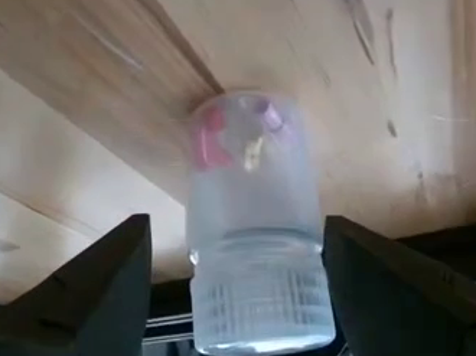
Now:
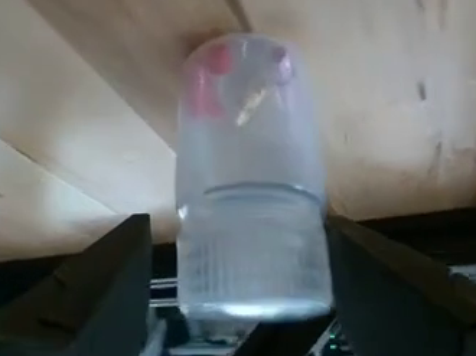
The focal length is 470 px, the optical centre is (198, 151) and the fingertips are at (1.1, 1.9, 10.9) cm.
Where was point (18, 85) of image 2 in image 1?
[22, 152]
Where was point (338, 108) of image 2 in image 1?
[318, 150]
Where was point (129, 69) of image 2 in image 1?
[123, 134]
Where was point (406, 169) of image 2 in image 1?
[393, 197]
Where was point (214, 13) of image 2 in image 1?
[188, 83]
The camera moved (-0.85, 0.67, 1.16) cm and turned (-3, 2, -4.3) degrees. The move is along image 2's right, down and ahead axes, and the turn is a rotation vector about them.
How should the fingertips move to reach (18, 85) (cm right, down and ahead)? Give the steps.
Same point in image 1: (22, 152)
Lens distortion: small
Without the rotation = (22, 152) rotated by (3, -2, 4.3) degrees = (4, 113)
Disparity in y = 113 - 85 = 28 px
Pixels from centre = 113 - 151 = -38 px
Depth = (focal length * move down - pixels from centre * move ahead) / disparity = (470 * 0.67 - (-38) * 1.16) / 28 = (314.9 - (-44.08)) / 28 = 358.98 / 28 = 12.8 cm
Right of the camera = (x - centre x) * depth / focal length = (18 - 198) * 12.8 / 470 = -4.9 cm
Down from the camera = (y - centre y) * depth / focal length = (85 - 151) * 12.8 / 470 = -1.8 cm
Offset = (right, down, depth) - fingertips = (-4.9, -1.8, 12.8) - (1.1, 1.9, 10.9) = (-6.0, -3.7, 1.9) cm
Would the fingertips close on that exact spot? no
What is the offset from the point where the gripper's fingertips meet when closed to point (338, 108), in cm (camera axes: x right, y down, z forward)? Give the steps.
Same point in image 1: (318, 150)
Lens distortion: small
Without the rotation = (318, 150) rotated by (3, -2, 4.3) degrees = (301, 134)
Disparity in x = 301 - 338 = -37 px
Pixels from centre = 301 - 198 = 103 px
Depth = (focal length * move right - pixels from centre * move ahead) / disparity = (470 * (-0.85) - 103 * 1.16) / (-37) = (-399.5 - 119.48) / (-37) = -518.98 / (-37) = 14.0 cm
Right of the camera = (x - centre x) * depth / focal length = (338 - 198) * 14.0 / 470 = 4.2 cm
Down from the camera = (y - centre y) * depth / focal length = (108 - 151) * 14.0 / 470 = -1.3 cm
Offset = (right, down, depth) - fingertips = (4.2, -1.3, 14.0) - (1.1, 1.9, 10.9) = (3.1, -3.2, 3.1) cm
Would the fingertips close on that exact spot? no
